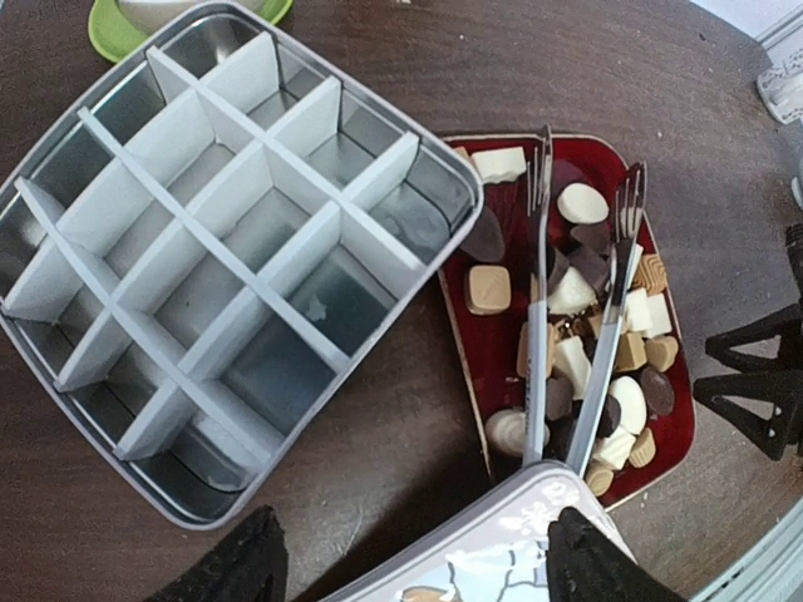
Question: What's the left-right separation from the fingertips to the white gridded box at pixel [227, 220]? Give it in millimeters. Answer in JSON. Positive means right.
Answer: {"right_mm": -89}

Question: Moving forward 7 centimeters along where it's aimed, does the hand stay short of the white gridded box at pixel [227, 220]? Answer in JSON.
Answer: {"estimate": true}

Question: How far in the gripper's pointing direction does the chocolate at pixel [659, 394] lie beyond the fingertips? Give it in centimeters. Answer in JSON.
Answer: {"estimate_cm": 14.0}

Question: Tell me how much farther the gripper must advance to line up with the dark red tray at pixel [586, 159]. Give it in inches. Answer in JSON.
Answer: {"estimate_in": 9.2}

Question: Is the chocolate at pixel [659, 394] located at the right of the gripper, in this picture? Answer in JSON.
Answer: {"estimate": true}

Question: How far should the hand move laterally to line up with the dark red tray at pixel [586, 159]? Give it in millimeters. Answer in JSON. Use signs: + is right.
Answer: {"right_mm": 123}

